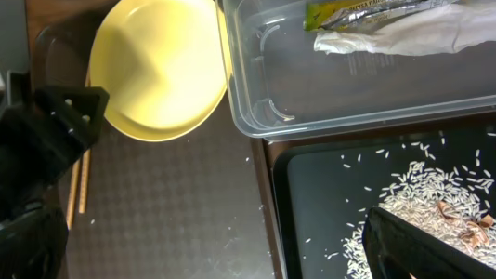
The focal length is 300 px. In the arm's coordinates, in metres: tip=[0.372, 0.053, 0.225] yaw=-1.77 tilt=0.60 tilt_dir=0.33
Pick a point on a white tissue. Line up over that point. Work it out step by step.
White tissue: at (468, 22)
Where the gripper would land: (284, 173)
Error right in the picture: about 0.153 m
Error up in the picture: about 0.131 m
Picture right, in the arm's axes = (cos(yaw), sin(yaw)) = (cos(-1.77), sin(-1.77)) = (-0.198, -0.980)
Picture up, in the arm's axes = (-sin(yaw), cos(yaw)) = (0.980, -0.198)
Move = error right * picture right + error up * picture up = 0.153 * (-0.198, -0.980) + 0.131 * (0.980, -0.198) = (0.098, -0.176) m
Goal = tip + move = (0.372, 0.053) + (0.098, -0.176) = (0.470, -0.123) m
Distance to move = sqrt(0.098^2 + (-0.176)^2) = 0.201 m
Lined up to begin with (within 0.02 m)? 0.201 >= 0.02, so no
